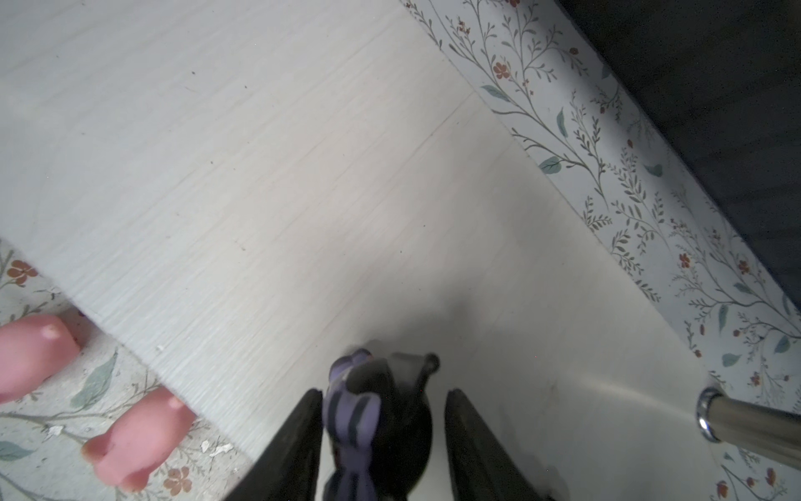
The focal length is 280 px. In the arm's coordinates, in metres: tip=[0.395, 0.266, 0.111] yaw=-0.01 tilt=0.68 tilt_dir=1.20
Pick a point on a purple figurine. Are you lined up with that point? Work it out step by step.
Purple figurine: pixel (351, 416)
Going straight down, the gripper lands at: (382, 404)
Error right in the image ~ -0.014 m
Error up in the image ~ 0.006 m, after correcting for the viewing angle (in raw pixels, the point is below the landing spot)
Image right, in the arm's axes = (cos(yaw), sin(yaw)) = (cos(-0.01), sin(-0.01)) = (1.000, -0.010)
Image up, in the arm's axes = (-sin(yaw), cos(yaw)) = (0.010, 1.000)
Move = error right * image right + error up * image up = -0.014 * (1.000, -0.010) + 0.006 * (0.010, 1.000) = (-0.014, 0.006) m
Target = tip + move = (0.395, 0.266) + (-0.014, 0.006) = (0.381, 0.272) m
Distance to move = sqrt((-0.014)**2 + 0.006**2) = 0.015 m
Lined up (within 0.02 m)? 0.015 < 0.02, so yes
